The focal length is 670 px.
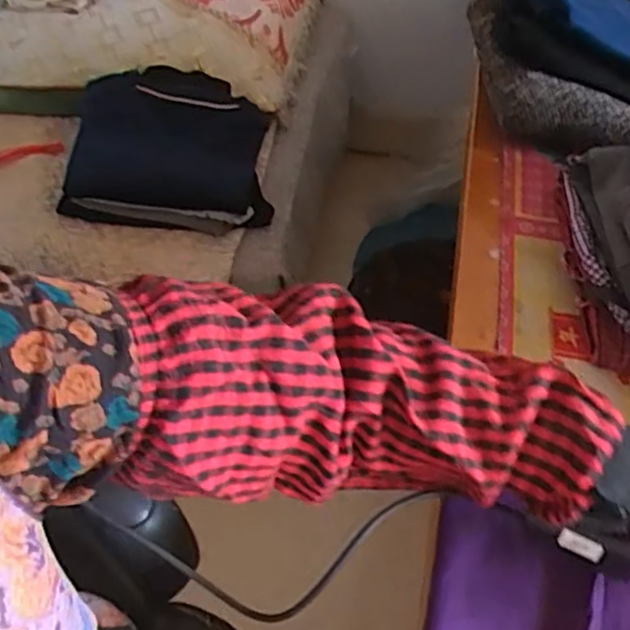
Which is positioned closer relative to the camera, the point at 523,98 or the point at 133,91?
the point at 523,98

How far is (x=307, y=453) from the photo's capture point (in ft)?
1.215

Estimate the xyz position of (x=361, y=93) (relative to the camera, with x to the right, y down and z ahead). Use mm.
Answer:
(94, -446, 1354)

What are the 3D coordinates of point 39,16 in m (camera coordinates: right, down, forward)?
(-0.412, -0.447, 1.007)

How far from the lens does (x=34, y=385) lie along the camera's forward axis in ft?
0.842

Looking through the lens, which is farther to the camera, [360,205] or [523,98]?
[360,205]

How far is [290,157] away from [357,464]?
757 millimetres

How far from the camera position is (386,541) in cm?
100.3

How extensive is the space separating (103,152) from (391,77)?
64.7 cm

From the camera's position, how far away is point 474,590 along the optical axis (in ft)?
1.479

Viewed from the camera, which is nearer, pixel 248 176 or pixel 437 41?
pixel 248 176

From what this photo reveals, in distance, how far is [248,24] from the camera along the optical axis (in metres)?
1.007

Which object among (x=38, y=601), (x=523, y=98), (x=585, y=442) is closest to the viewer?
(x=38, y=601)

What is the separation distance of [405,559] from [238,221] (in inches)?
21.96

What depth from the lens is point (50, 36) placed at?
100.4 centimetres

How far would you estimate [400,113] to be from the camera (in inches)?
54.39

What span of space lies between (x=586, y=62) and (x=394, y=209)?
0.735 metres

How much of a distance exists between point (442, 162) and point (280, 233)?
1.561 ft

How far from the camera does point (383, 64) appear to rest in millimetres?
1318

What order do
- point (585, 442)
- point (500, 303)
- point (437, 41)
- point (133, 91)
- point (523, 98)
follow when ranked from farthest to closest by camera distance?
point (437, 41) > point (133, 91) > point (523, 98) > point (500, 303) > point (585, 442)

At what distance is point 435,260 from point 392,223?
0.177 metres

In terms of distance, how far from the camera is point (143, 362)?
29.5cm

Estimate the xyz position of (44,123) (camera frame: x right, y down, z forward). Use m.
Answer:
(-0.418, -0.296, 1.040)
